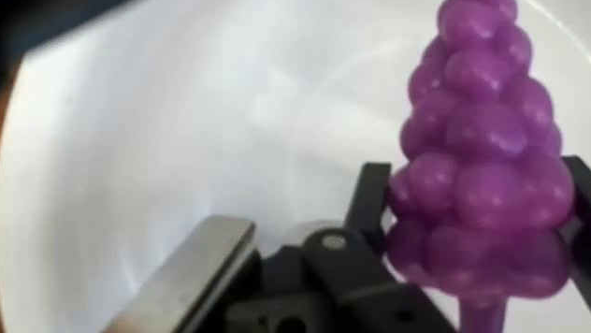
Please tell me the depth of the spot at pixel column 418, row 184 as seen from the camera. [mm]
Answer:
Maybe 139 mm.
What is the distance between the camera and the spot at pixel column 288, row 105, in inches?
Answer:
Roughly 8.2 in.
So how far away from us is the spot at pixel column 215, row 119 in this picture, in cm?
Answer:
20.2 cm, roughly.
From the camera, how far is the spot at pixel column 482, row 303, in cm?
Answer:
Looks like 13.8 cm.
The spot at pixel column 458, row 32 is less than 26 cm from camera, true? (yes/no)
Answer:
yes
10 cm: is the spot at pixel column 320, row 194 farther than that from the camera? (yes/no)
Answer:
yes
